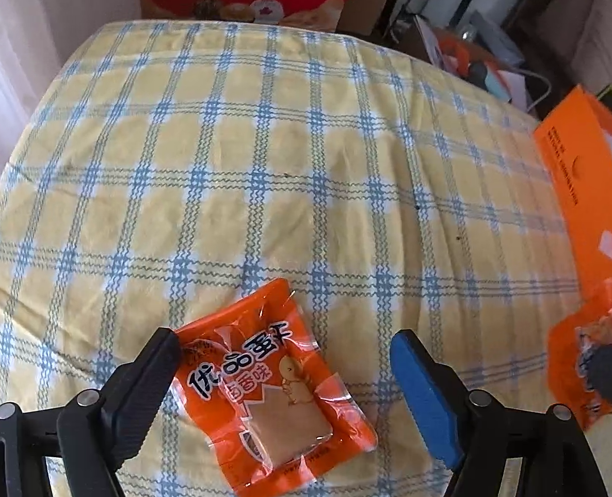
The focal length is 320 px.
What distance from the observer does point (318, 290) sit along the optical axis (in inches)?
5.22

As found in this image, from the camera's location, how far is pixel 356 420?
10.7cm

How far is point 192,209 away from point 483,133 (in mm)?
208

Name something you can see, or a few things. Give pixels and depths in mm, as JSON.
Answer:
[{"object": "small pouch", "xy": [271, 393], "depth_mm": 106}, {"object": "desk", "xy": [236, 163], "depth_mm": 148}]

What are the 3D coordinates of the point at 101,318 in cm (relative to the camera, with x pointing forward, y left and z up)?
(10.9, 8.3, -2.9)

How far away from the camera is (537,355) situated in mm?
147

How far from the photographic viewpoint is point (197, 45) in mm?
176

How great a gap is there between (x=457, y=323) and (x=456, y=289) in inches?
0.68

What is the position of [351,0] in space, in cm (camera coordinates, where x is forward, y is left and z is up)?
(43.9, -9.0, 44.2)

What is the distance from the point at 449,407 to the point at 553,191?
0.24 meters

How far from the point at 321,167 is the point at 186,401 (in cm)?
12.2

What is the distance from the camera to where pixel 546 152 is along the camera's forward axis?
213mm

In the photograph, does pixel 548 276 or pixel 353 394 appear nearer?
pixel 353 394

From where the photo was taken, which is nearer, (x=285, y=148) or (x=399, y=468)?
(x=399, y=468)

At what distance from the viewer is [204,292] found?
123 millimetres

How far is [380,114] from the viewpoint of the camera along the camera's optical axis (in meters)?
0.18

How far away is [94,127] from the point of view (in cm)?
14.1

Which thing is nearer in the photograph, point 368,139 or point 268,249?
point 268,249
